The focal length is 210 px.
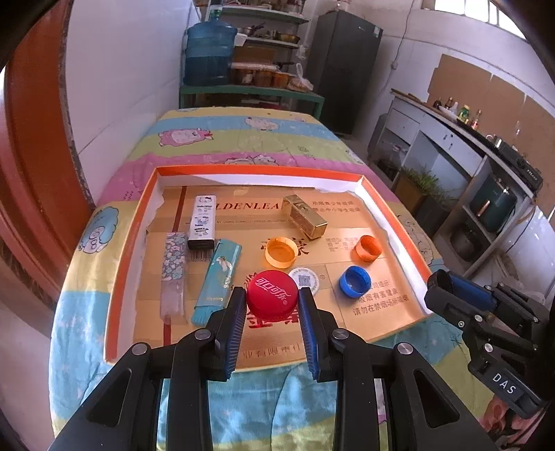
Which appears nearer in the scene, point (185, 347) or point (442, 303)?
point (185, 347)

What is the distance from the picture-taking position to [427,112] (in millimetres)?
905

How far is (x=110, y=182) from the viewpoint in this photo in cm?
25.6

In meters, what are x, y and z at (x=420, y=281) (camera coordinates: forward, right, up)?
(0.200, 0.169, -0.050)

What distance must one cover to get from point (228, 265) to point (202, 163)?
8.27 inches

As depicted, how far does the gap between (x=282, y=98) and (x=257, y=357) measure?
2.45 metres

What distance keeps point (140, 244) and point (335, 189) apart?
0.27 metres

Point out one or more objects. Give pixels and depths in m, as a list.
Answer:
- cartoon-print quilt (208, 139): 0.383 m
- gold box (305, 216): 0.226 m
- orange cap (368, 248): 0.232 m
- red cap (272, 295): 0.116 m
- blue cap (355, 282): 0.198 m
- yellow cap (282, 252): 0.203 m

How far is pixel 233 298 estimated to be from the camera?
110 millimetres

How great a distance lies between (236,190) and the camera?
273 mm

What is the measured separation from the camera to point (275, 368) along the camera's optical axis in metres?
0.14

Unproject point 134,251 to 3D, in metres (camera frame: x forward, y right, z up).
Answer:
(0.167, -0.127, -0.012)

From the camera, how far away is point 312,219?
224 millimetres

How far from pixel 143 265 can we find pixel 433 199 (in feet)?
4.72

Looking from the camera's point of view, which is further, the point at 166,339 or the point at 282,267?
the point at 282,267

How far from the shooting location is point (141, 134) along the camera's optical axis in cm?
39.0

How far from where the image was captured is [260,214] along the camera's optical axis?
0.813 feet

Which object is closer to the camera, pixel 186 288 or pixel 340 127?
pixel 186 288
